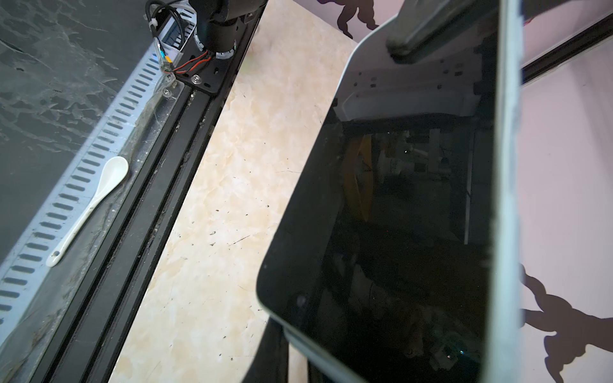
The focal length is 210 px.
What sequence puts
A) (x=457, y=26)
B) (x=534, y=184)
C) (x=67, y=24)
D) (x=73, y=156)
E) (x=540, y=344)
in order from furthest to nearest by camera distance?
(x=534, y=184) > (x=540, y=344) > (x=67, y=24) > (x=73, y=156) > (x=457, y=26)

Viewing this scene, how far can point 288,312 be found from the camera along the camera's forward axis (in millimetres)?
76

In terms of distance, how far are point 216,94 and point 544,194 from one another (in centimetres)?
77.5

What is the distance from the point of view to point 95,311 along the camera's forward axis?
0.770 feet

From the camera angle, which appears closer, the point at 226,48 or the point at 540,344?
the point at 226,48

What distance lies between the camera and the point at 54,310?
22.1cm

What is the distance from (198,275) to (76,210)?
15.5 cm

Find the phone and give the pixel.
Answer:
[382,232]

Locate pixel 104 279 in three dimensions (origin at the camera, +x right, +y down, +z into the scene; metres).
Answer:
(-0.220, 0.105, 0.246)

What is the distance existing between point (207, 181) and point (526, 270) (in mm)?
734

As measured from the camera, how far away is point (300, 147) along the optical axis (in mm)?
408

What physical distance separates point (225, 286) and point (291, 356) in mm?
264

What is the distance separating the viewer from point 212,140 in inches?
13.55

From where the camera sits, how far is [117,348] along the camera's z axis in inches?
9.21

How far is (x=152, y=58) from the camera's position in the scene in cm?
34.0

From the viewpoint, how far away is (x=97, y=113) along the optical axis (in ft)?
0.942

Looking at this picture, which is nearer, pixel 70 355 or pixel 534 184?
pixel 70 355

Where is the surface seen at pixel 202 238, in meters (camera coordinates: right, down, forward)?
(-0.132, 0.073, 0.297)
